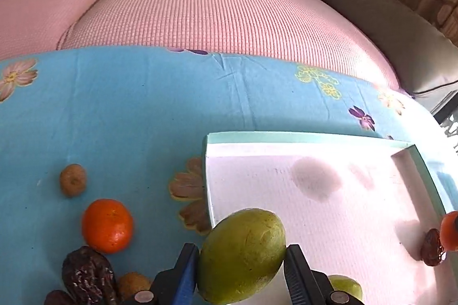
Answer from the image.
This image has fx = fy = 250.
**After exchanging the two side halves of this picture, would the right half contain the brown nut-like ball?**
yes

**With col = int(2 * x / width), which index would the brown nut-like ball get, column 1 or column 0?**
column 0

